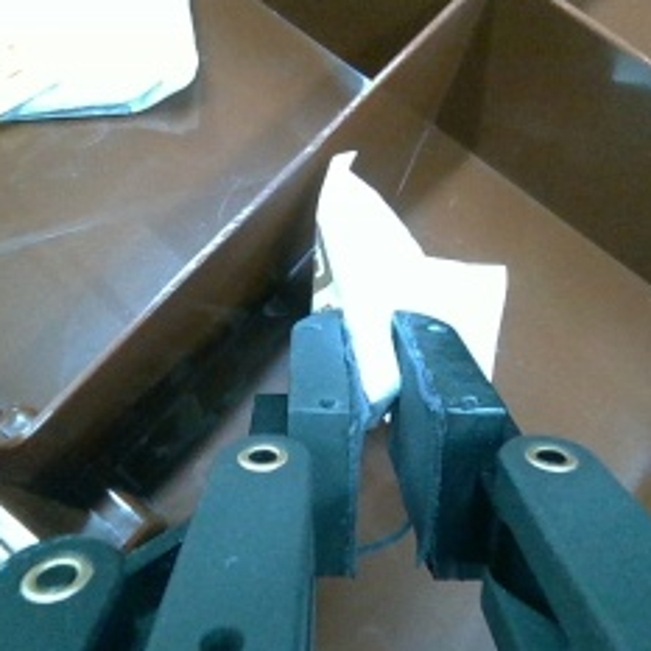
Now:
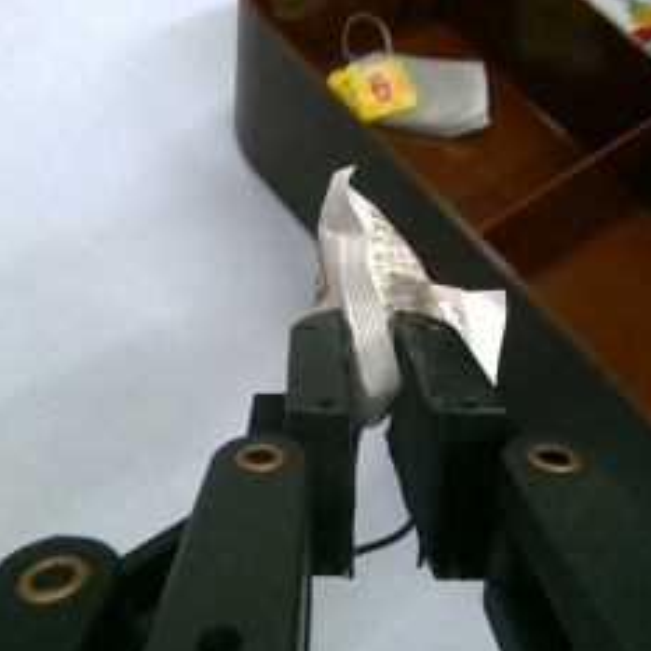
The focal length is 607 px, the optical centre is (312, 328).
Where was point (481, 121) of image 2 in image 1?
[184, 76]
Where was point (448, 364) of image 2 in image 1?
on the gripper
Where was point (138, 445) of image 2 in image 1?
out of view
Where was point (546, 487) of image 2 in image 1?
on the gripper
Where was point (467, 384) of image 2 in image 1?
on the gripper
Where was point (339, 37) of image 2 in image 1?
out of view
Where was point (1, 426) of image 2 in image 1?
out of view
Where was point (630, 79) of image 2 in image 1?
out of view
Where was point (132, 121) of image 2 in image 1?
out of view
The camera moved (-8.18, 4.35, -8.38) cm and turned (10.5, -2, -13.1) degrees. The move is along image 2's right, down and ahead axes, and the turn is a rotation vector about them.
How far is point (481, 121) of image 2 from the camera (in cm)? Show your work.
Same point in image 1: (184, 76)
Lens distortion: small
Corrected for the turn = (184, 76) rotated by (-10.5, 2, 13.1) degrees = (257, 180)
Disparity in x = 257 - 481 = -224 px
Pixels from centre = 257 - 312 = -55 px
Depth = (focal length · move right - pixels from centre · move ahead) / disparity = (607 · (-8.18) - (-55) · (-8.38)) / (-224) = (-4965.26 - 460.9) / (-224) = -5426.16 / (-224) = 24.2 cm
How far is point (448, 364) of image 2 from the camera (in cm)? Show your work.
Same point in image 1: it moves with the camera, so can't triangulate
Depth by eye ≈ 8.4 cm
